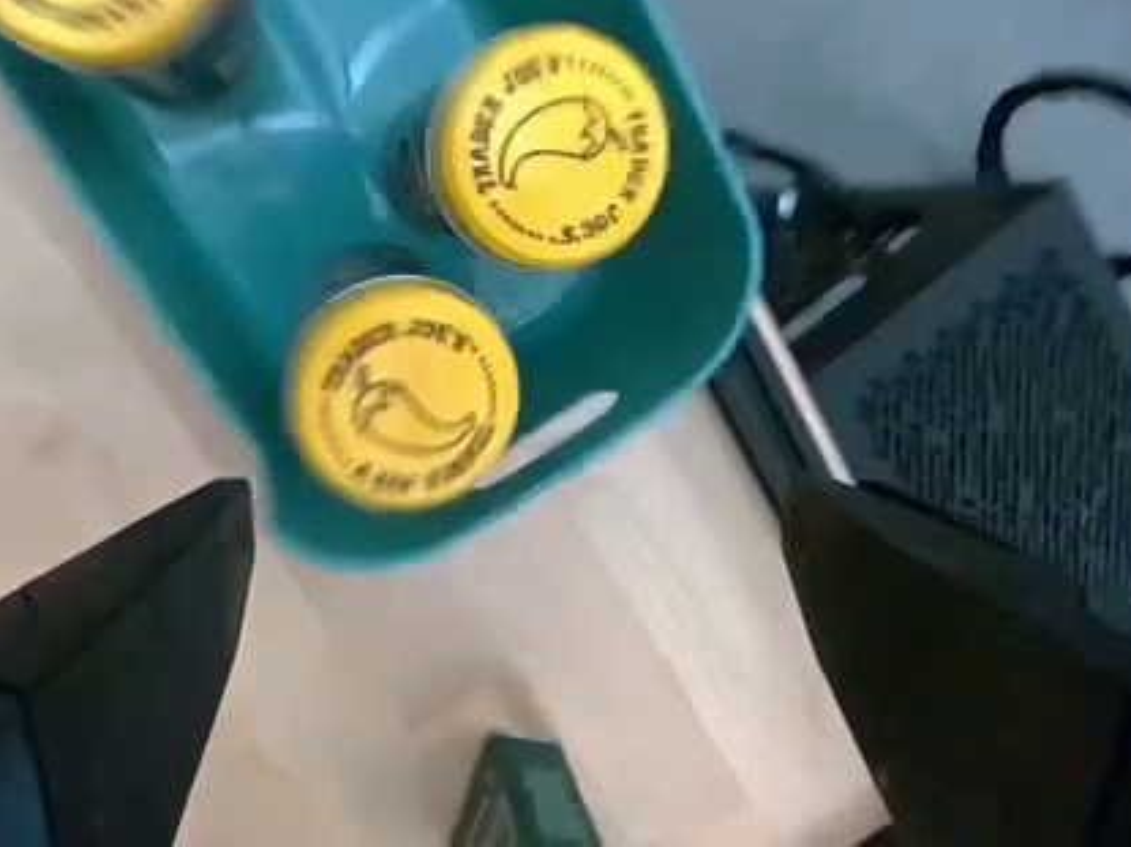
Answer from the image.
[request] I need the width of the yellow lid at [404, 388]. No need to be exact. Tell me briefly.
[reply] Around 5 centimeters, I'd say.
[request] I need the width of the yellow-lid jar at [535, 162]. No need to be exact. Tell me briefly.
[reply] Around 5 centimeters, I'd say.
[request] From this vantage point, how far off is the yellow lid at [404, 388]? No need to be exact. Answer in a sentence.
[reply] Its depth is about 18 centimeters.
